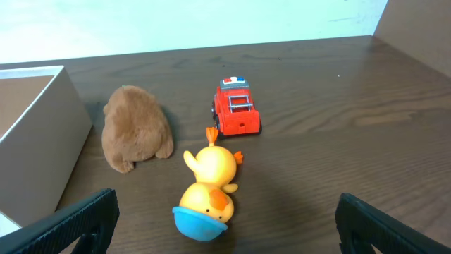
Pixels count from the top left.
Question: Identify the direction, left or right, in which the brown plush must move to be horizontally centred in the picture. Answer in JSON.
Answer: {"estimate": "right"}

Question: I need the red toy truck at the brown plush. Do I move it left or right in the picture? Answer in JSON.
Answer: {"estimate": "left"}

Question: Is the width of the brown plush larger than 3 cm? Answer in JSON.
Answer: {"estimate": true}

